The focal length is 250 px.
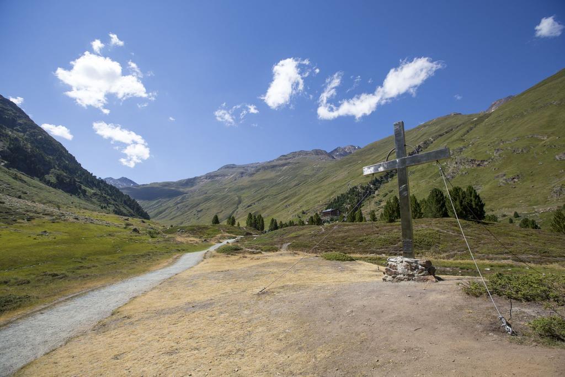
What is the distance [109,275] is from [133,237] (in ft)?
166

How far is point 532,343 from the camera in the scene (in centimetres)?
647

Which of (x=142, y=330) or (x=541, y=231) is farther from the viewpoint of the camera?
(x=541, y=231)

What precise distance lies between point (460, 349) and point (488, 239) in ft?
116

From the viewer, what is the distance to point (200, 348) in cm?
964

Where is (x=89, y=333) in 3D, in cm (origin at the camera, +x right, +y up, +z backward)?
(-992, -744, -1298)

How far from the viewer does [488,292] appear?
30.7ft

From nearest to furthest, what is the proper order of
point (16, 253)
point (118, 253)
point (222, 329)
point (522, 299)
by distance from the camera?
1. point (522, 299)
2. point (222, 329)
3. point (16, 253)
4. point (118, 253)

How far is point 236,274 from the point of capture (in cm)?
2525

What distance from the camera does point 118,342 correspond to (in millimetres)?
11328

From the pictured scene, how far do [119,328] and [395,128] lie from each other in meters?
19.0

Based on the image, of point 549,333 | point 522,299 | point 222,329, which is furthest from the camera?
point 222,329

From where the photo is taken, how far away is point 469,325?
7863 mm

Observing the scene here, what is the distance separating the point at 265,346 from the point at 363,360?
363cm

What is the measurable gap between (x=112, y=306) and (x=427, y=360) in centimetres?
1941

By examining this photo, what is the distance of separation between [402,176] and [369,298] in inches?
284

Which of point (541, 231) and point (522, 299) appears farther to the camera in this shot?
point (541, 231)

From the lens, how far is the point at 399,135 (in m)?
15.1

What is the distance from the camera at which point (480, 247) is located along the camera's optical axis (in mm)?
30984

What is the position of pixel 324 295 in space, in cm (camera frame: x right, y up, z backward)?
(227, -580, -1380)

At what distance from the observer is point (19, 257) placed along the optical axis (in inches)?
1378

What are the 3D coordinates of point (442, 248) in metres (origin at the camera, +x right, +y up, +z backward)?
(20.55, -7.71, -32.47)

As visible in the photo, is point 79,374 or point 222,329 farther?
point 222,329
